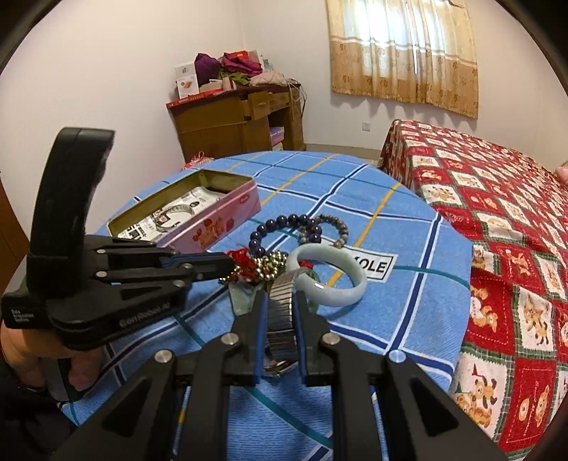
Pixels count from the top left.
Q1. Okay, how far behind pixel x=347, y=321 does pixel x=373, y=207 sit?
A: 11 cm
B: 6 cm
A1. A

Q2. So how far away from us is pixel x=321, y=169 in this picture?
A: 20 cm
B: 37 cm
C: 69 cm
A2. B

Q3. Report the depth value at pixel x=205, y=156.
A: 137 cm
B: 269 cm
A3. A

Q4. Which lies at the greater depth: pixel x=310, y=215 or pixel x=412, y=320?
A: pixel x=412, y=320
B: pixel x=310, y=215
A4. B

Q5. Estimate depth: pixel x=349, y=356.
A: 3 cm
B: 13 cm
C: 2 cm
D: 6 cm
A5. D

